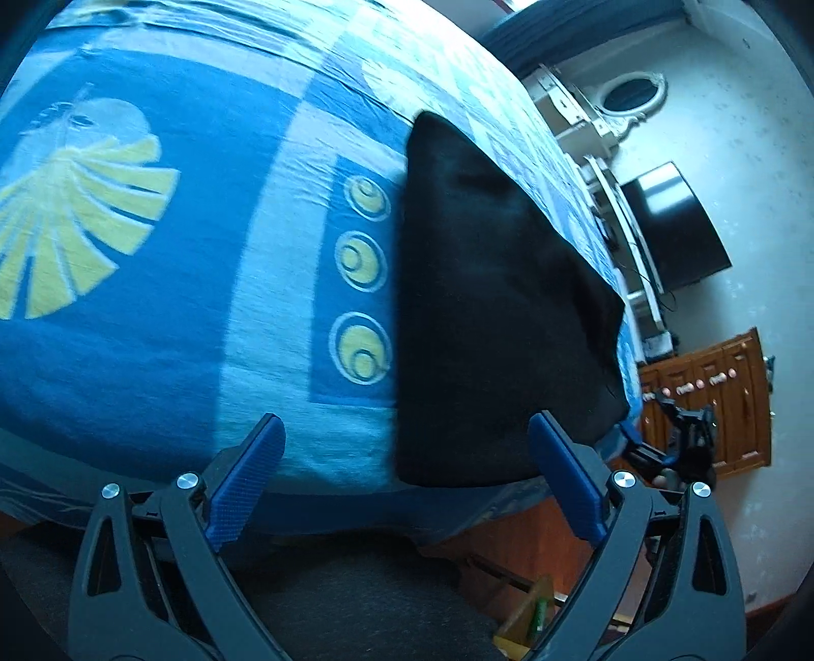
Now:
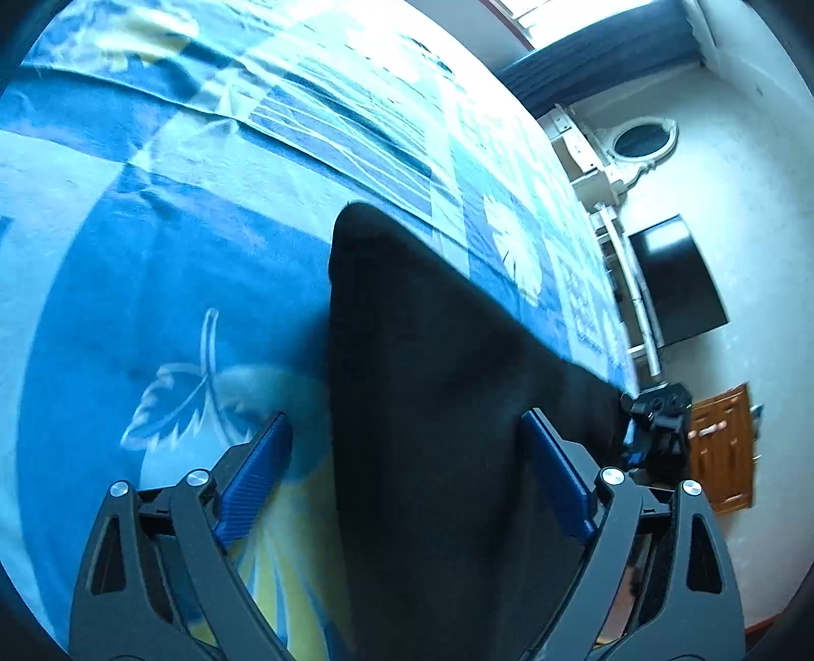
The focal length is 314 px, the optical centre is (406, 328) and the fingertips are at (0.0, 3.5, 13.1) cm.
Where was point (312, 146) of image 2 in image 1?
[190, 26]
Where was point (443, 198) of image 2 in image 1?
[304, 47]
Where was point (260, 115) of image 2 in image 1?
[161, 19]
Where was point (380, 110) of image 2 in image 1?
[267, 12]
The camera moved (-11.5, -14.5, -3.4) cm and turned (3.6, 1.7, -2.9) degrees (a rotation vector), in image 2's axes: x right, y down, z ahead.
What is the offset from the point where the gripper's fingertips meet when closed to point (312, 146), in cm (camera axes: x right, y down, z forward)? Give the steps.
Same point in image 1: (190, 26)
Lens distortion: too large to triangulate
Estimated depth ≈ 15.6 cm
Right of the camera ≈ -5.5 cm
Down from the camera ≈ -10.7 cm
From the fingertips = (right, down, depth) − fingertips = (-5.5, -10.7, 15.6) − (0.0, 3.5, 13.1) = (-5.5, -14.2, 2.5) cm
Between the fingers? no
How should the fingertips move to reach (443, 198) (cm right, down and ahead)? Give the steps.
Same point in image 1: (304, 47)
Lens distortion: too large to triangulate
Estimated depth ≈ 23.8 cm
Right of the camera ≈ 3.0 cm
Down from the camera ≈ -10.6 cm
From the fingertips = (right, down, depth) − fingertips = (3.0, -10.6, 23.8) − (0.0, 3.5, 13.1) = (3.0, -14.1, 10.7) cm
Between the fingers? no
